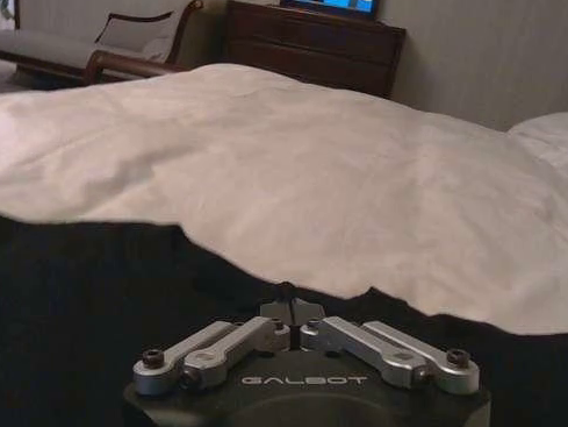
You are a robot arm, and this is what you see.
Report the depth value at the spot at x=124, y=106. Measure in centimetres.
75.4 centimetres

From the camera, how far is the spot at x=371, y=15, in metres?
3.164 metres

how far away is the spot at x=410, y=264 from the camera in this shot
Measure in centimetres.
42.8 centimetres

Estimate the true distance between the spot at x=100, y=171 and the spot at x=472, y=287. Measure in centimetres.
37.5 centimetres

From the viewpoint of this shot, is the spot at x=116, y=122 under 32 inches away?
yes

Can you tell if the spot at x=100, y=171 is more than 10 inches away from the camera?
yes

